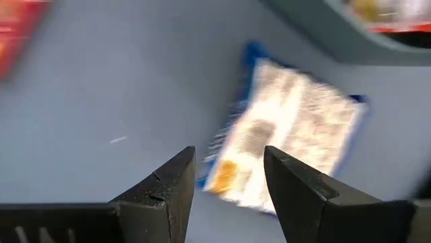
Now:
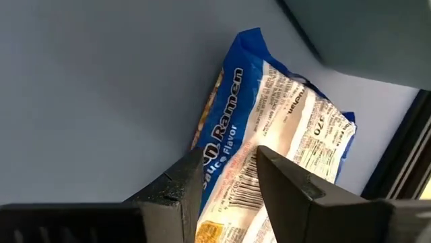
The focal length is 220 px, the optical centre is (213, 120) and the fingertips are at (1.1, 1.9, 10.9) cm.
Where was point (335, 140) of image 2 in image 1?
[340, 117]
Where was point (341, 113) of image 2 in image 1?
[349, 96]
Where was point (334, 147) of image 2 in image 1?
[339, 124]
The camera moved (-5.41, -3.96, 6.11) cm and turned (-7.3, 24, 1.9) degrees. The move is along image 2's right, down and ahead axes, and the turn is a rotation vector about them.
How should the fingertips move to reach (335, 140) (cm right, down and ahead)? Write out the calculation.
Match in image 1: (340, 117)
Lens distortion: small
Corrected for the turn = (340, 117) rotated by (7.3, -24, -1.9) degrees = (236, 88)
Parallax in x = 236 − 335 = -99 px
Pixels from centre = 236 − 213 = 23 px
Depth = (focal length × move right − pixels from centre × move ahead) ÷ parallax = (220 × (-5.41) − 23 × 6.11) ÷ (-99) = (-1190.2 − 140.53) ÷ (-99) = -1330.73 ÷ (-99) = 13.4 cm
Right of the camera = (x − centre x) × depth ÷ focal length = (335 − 213) × 13.4 ÷ 220 = 7.4 cm
Down from the camera = (y − centre y) × depth ÷ focal length = (140 − 120) × 13.4 ÷ 220 = 1.2 cm
Offset = (right, down, depth) − fingertips = (7.4, 1.2, 13.4) − (1.1, 1.9, 10.9) = (6.3, -0.7, 2.5) cm
Between the fingers? no
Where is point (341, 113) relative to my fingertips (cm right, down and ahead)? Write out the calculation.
Match in image 1: (349, 96)
Lens distortion: small
Corrected for the turn = (349, 96) rotated by (7.3, -24, -1.9) degrees = (243, 70)
Parallax in x = 243 − 341 = -98 px
Pixels from centre = 243 − 213 = 30 px
Depth = (focal length × move right − pixels from centre × move ahead) ÷ parallax = (220 × (-5.41) − 30 × 6.11) ÷ (-98) = (-1190.2 − 183.3) ÷ (-98) = -1373.5 ÷ (-98) = 14.0 cm
Right of the camera = (x − centre x) × depth ÷ focal length = (341 − 213) × 14.0 ÷ 220 = 8.1 cm
Down from the camera = (y − centre y) × depth ÷ focal length = (113 − 120) × 14.0 ÷ 220 = -0.4 cm
Offset = (right, down, depth) − fingertips = (8.1, -0.4, 14.0) − (1.1, 1.9, 10.9) = (7.0, -2.3, 3.1) cm
Between the fingers? no
